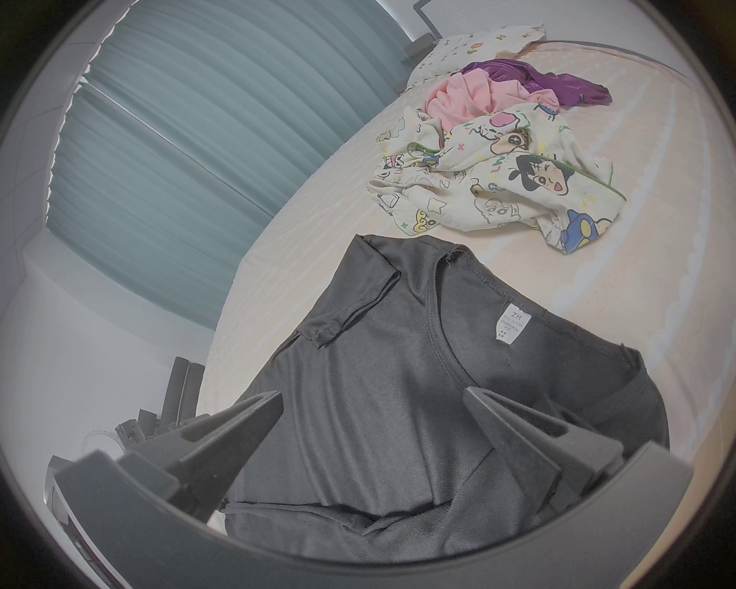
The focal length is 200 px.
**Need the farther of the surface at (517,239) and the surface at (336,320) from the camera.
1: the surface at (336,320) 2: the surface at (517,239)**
1

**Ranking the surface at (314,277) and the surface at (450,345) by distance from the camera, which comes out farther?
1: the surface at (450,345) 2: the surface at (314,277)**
2

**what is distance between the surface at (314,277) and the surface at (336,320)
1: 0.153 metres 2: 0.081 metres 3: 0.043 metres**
1

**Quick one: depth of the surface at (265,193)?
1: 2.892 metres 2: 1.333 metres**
2

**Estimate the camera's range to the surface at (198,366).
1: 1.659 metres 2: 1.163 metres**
1

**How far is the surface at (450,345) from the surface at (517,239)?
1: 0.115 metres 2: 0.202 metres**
1

